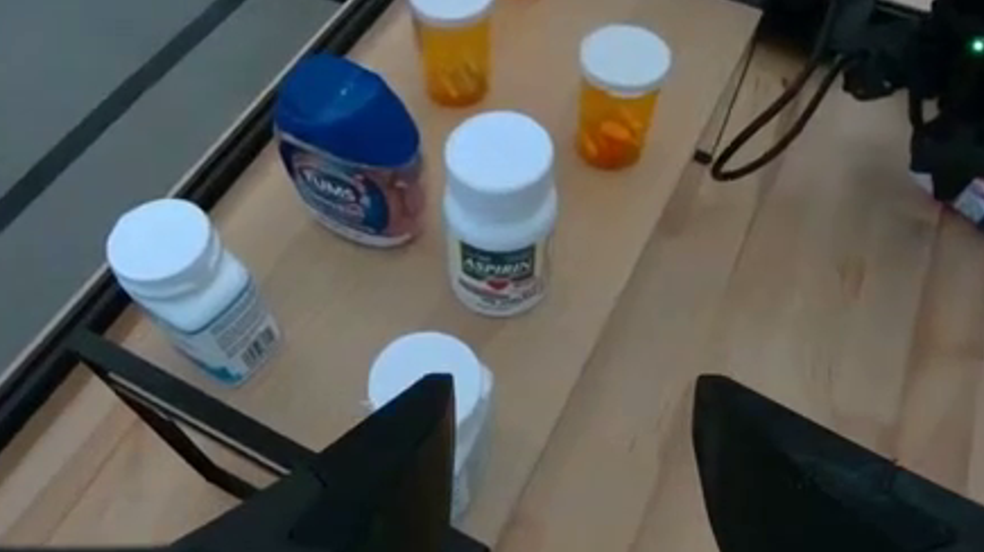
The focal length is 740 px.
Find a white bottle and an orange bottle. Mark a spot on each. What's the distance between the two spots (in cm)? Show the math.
White bottle: at (175, 268), depth ≈ 27.3 cm
Orange bottle: at (627, 57), depth ≈ 36.1 cm
Gap in the image plane ≈ 21.1 cm
Depth gap = 36.1 − 27.3 = 8.8 cm
Total distance = √(gap in the image plane² + depth gap²) = √(21.1² + 8.8²) = 22.9 cm
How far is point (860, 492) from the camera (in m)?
0.069
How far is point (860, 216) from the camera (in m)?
0.587
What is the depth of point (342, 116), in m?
0.307
